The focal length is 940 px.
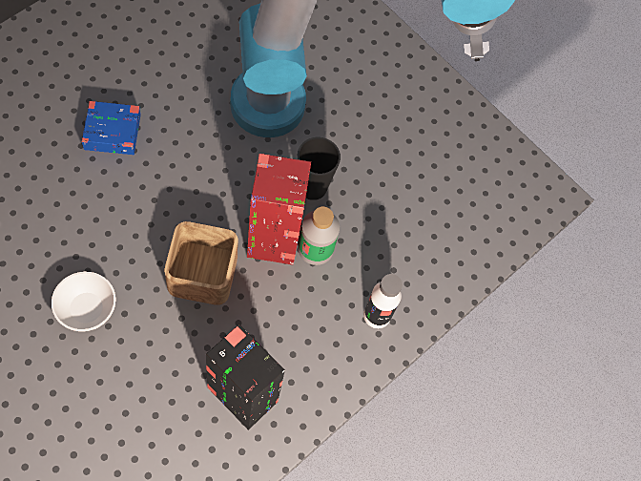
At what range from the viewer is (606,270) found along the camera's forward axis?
2294 mm

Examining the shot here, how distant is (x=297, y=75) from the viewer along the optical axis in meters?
1.404

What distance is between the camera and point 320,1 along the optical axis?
166.8 cm

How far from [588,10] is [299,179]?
5.315ft

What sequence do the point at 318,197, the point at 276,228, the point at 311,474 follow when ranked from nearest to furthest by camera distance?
the point at 276,228, the point at 318,197, the point at 311,474

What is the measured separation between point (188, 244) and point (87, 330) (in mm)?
207

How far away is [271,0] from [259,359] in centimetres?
48.6

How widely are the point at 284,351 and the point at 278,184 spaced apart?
0.269m

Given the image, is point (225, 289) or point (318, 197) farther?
point (318, 197)

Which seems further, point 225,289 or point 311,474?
point 311,474

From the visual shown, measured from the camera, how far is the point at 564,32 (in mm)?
2570

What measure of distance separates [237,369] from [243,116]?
18.84 inches

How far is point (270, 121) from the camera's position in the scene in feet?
4.986

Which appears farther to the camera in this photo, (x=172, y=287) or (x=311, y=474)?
(x=311, y=474)

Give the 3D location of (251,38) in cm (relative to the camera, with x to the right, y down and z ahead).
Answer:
(-10.2, -29.7, 138.7)

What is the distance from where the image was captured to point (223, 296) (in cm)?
139.7

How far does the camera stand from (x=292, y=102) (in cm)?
153.8

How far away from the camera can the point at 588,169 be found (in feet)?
7.886

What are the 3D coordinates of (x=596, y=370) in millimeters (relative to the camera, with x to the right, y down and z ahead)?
(638, 301, 2188)

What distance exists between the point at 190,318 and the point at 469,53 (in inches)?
22.37

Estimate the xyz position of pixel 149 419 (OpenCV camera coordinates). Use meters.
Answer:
(-0.245, 0.256, 1.344)

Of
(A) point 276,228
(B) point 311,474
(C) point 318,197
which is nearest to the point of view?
(A) point 276,228

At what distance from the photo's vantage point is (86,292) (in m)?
1.406
